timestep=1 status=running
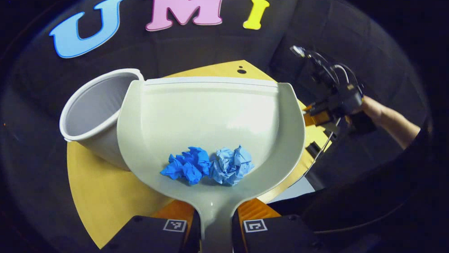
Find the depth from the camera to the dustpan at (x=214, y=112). The range from the camera to the dustpan at (x=214, y=112) is 15.6cm.
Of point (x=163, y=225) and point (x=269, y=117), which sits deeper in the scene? Ranking point (x=163, y=225) and point (x=269, y=117) by depth, the farther comes out as point (x=269, y=117).
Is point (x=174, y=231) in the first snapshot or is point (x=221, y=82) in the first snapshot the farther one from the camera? Comparing point (x=174, y=231) in the first snapshot with point (x=221, y=82) in the first snapshot, the object at greater depth is point (x=221, y=82) in the first snapshot.
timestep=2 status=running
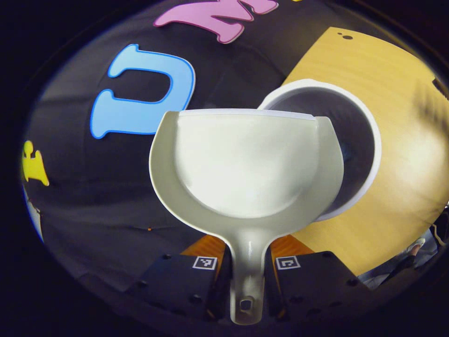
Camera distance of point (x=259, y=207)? Measured from the camera, point (x=259, y=207) is 13.7cm away.
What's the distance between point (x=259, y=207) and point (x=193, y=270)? As the crow flies, point (x=259, y=207) to point (x=193, y=270) is 9.2cm.
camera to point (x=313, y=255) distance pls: The camera is separated from point (x=313, y=255) by 6.3cm.
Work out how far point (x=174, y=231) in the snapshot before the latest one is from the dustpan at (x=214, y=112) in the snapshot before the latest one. As the crow flies, point (x=174, y=231) in the snapshot before the latest one to the dustpan at (x=214, y=112) in the snapshot before the latest one is 13.1cm.
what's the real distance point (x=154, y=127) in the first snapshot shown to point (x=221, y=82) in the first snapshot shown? The estimated distance from point (x=221, y=82) in the first snapshot shown to point (x=154, y=127) in the first snapshot shown is 9.4cm.
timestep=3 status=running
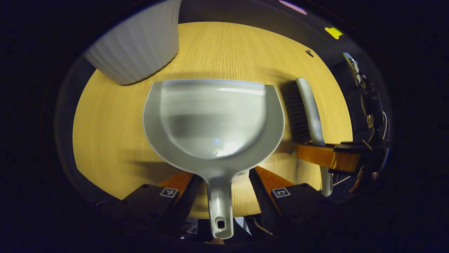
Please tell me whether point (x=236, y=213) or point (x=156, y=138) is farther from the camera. Of point (x=236, y=213) and point (x=156, y=138), the more distant from the viewpoint is point (x=236, y=213).
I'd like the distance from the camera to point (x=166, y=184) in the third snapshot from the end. The camera sees point (x=166, y=184) in the third snapshot from the end at a depth of 10.9cm.
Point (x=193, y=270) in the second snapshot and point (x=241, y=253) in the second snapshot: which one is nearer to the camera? Of point (x=193, y=270) in the second snapshot and point (x=241, y=253) in the second snapshot, the lower depth value goes to point (x=193, y=270) in the second snapshot.
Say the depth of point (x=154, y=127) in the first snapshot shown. Point (x=154, y=127) in the first snapshot shown lies at roughly 14.4cm from the camera.
